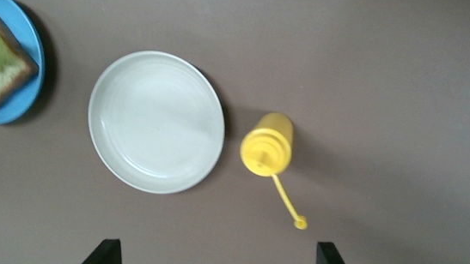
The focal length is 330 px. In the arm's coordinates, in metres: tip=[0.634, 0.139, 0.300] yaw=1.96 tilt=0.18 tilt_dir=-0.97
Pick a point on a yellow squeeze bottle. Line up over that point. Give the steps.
Yellow squeeze bottle: pixel (265, 147)
Where the gripper would land: (258, 168)
Offset right in the image ≈ 0.007 m
Offset up in the image ≈ 0.020 m
Image right, in the arm's axes = (cos(yaw), sin(yaw)) = (cos(1.96), sin(1.96)) = (-0.379, 0.925)
Image up, in the arm's axes = (-sin(yaw), cos(yaw)) = (-0.925, -0.379)
Move = offset right × image right + offset up × image up = 0.007 × (-0.379, 0.925) + 0.020 × (-0.925, -0.379) = (-0.021, -0.001) m
Goal = tip + move = (0.634, 0.139) + (-0.021, -0.001) = (0.613, 0.138) m
Length of the move = √((-0.021)² + (-0.001)²) = 0.021 m
Already lined up (within 0.02 m)? 0.021 ≥ 0.02, so no
